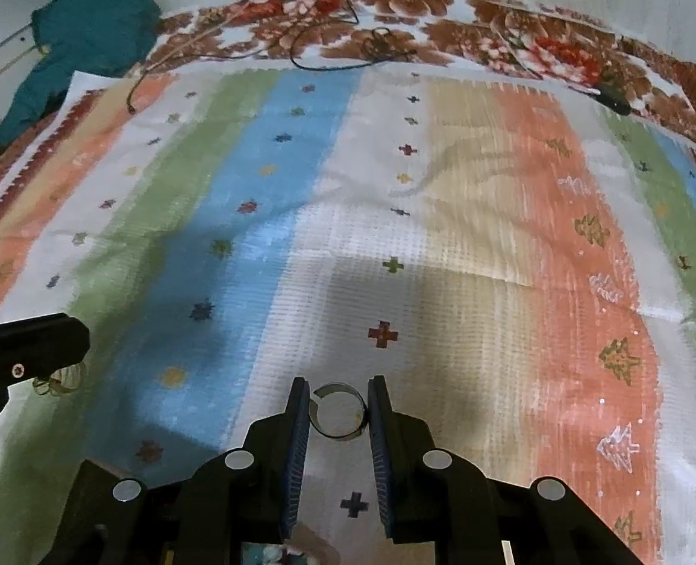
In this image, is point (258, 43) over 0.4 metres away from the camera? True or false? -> True
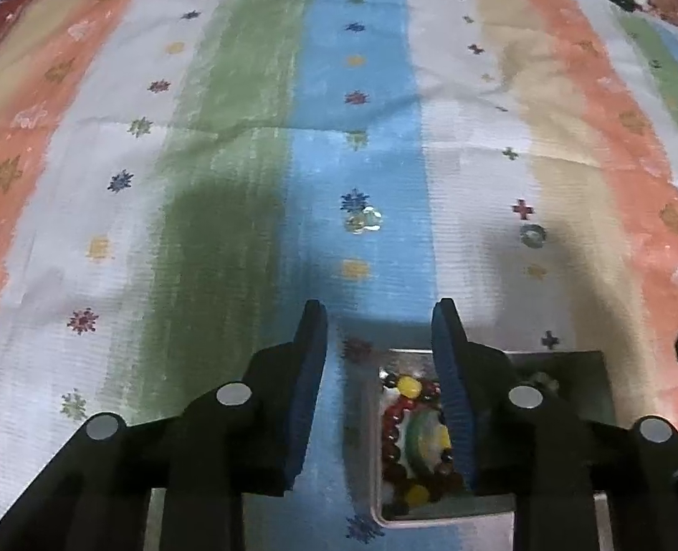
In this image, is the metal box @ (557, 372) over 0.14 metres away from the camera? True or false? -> True
